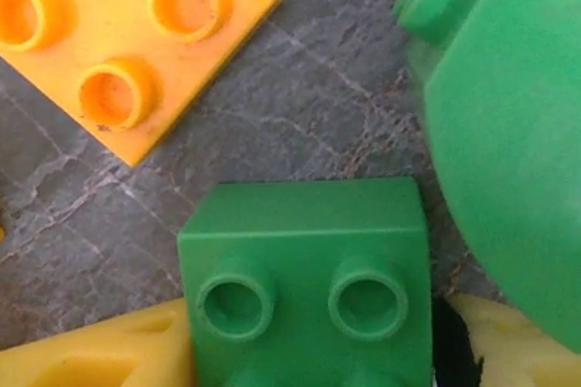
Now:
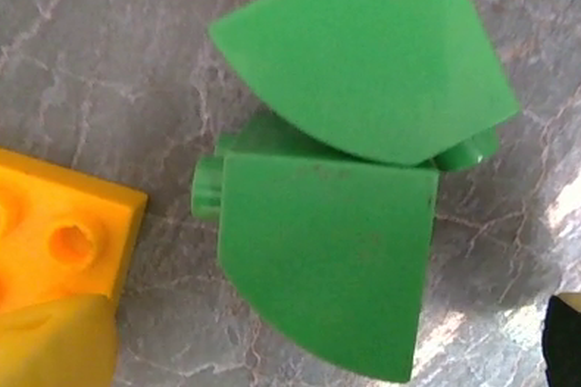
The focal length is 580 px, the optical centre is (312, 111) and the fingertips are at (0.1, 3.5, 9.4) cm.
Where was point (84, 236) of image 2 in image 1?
[207, 1]
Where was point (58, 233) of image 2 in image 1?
out of view
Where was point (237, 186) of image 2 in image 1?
out of view
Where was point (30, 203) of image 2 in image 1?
out of view
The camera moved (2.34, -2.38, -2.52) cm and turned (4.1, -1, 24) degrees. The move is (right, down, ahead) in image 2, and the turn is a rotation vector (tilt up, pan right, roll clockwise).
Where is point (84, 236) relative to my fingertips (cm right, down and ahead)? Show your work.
In image 1: (207, 1)
Lens distortion: small
Corrected for the turn = (207, 1) rotated by (-4.1, 1, -24) degrees = (191, 92)
Disparity in y = 92 − 236 = -144 px
Pixels from centre = 92 − 111 = -19 px
Depth = (focal length × move down − pixels from centre × move ahead) ÷ disparity = (580 × (-2.38) − (-19) × (-2.52)) ÷ (-144) = (-1380.4 − 47.88) ÷ (-144) = -1428.28 ÷ (-144) = 9.9 cm
Right of the camera = (x − centre x) × depth ÷ focal length = (84 − 312) × 9.9 ÷ 580 = -3.9 cm
Down from the camera = (y − centre y) × depth ÷ focal length = (236 − 111) × 9.9 ÷ 580 = 2.1 cm
From the fingertips = (right, down, depth) − fingertips = (-3.9, 2.1, 9.9) − (0.1, 3.5, 9.4) = (-4.0, -1.4, 0.5) cm
Is that point where the fingertips would close? maybe
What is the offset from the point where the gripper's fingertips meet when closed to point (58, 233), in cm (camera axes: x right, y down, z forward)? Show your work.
In image 1: out of view, so can't triangulate
Estimated depth ≈ 10.1 cm
Right of the camera = (x − centre x) × depth ÷ focal length = (58 − 312) × 10.1 ÷ 580 = -4.4 cm
Down from the camera = (y − centre y) × depth ÷ focal length = (233 − 111) × 10.1 ÷ 580 = 2.1 cm
From the fingertips = (right, down, depth) − fingertips = (-4.4, 2.1, 10.1) − (0.1, 3.5, 9.4) = (-4.5, -1.4, 0.7) cm
Is that point where the fingertips would close? maybe
